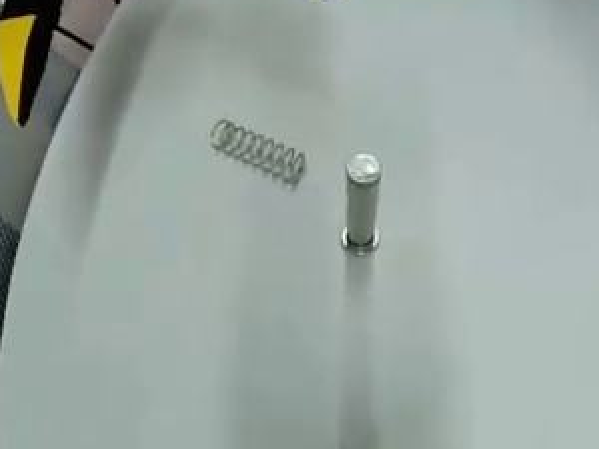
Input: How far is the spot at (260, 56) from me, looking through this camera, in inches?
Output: 9.9in
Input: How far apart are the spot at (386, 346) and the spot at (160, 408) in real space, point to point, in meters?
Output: 0.101m
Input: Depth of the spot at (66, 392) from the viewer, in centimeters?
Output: 17.1cm
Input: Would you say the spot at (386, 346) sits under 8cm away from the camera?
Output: no
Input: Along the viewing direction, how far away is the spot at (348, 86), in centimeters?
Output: 23.1cm
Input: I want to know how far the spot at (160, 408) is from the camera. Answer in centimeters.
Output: 16.3cm
